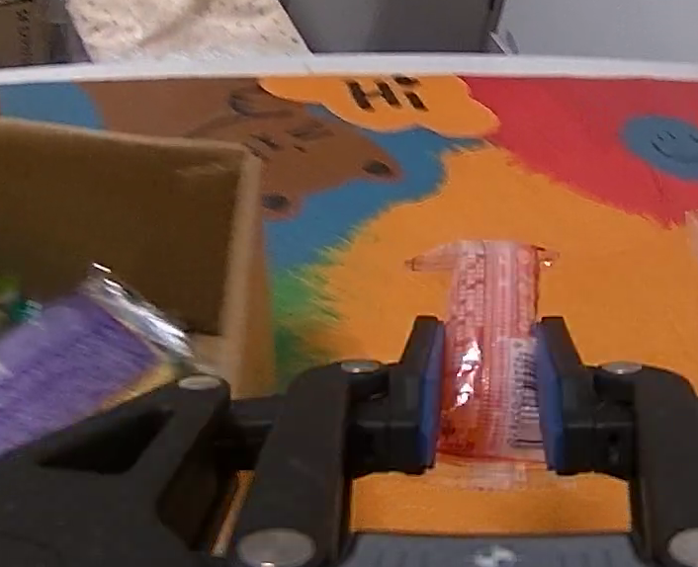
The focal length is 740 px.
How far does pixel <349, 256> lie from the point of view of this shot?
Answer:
38.5 cm.
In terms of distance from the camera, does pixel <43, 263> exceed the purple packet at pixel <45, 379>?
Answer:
Yes.
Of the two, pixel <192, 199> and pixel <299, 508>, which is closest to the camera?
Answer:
Pixel <299, 508>.
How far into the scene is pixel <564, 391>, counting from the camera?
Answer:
11.3 cm.
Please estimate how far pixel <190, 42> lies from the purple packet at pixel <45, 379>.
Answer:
78.8 cm.
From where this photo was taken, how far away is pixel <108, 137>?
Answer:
26.0 cm.
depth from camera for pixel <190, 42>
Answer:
92.7 cm.
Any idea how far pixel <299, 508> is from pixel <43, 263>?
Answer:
25.7 cm.
